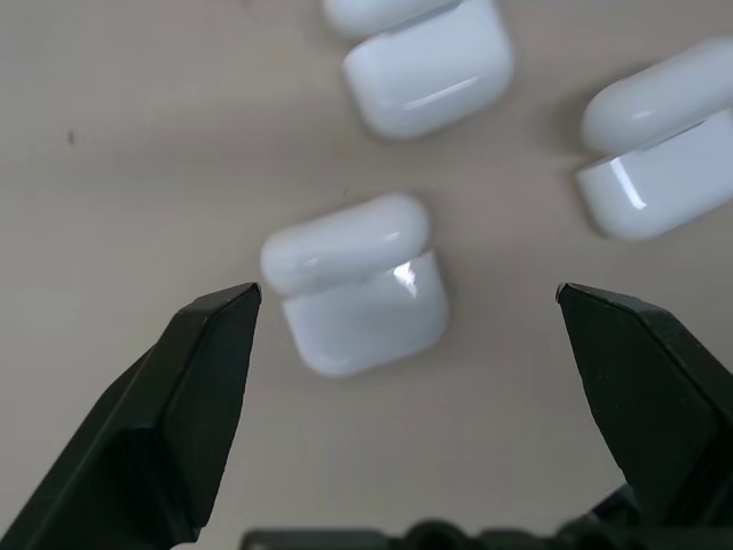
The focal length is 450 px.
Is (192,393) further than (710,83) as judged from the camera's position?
No

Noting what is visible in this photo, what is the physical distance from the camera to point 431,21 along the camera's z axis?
0.390 feet

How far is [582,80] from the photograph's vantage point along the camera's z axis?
0.14 m

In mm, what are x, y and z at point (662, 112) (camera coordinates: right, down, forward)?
(78, -44, 117)

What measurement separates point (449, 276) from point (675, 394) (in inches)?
3.13

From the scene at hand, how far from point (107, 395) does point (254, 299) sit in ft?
0.13

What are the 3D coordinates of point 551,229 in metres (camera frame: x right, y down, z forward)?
(0.057, -0.015, 0.138)

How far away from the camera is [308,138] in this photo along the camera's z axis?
0.14 meters

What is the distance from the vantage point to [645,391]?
2.85 inches

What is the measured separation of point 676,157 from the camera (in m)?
0.12

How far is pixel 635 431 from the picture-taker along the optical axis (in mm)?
74

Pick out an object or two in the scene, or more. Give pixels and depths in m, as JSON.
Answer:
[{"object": "white case", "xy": [353, 283], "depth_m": 0.129}]

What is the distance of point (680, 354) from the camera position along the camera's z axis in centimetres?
6.8

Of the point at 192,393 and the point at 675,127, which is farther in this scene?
the point at 675,127

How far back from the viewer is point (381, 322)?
131 millimetres

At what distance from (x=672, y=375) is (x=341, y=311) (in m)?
0.08

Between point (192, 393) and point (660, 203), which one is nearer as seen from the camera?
point (192, 393)

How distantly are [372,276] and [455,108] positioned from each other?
5.2 cm
